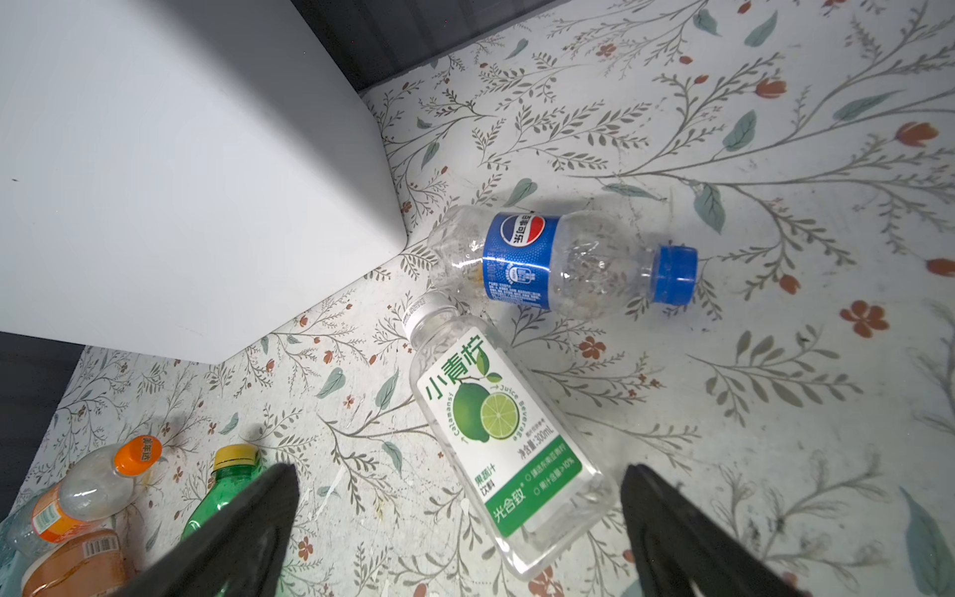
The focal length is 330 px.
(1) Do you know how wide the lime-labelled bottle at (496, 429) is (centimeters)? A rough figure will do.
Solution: 6 centimeters
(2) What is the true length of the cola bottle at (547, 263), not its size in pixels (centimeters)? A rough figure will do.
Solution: 15 centimeters
